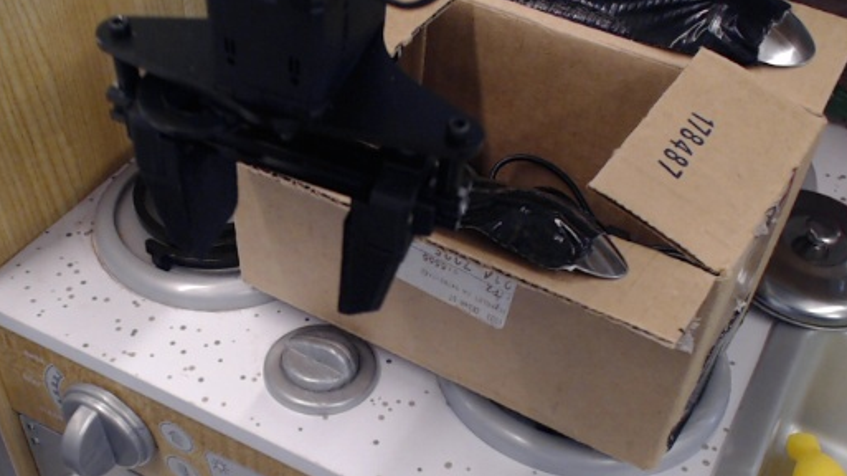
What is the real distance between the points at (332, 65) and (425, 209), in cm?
4.4
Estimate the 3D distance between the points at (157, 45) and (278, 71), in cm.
4.2
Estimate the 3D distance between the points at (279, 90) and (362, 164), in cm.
3.3
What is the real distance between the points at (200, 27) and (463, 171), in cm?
7.7
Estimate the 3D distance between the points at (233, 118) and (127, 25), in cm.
3.5
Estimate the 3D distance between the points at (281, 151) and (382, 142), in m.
0.033
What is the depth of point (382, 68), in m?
0.250
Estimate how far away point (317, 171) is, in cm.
25.7
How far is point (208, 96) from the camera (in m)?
0.244
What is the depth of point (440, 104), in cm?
24.2
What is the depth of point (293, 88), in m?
0.230
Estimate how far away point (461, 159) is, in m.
0.234
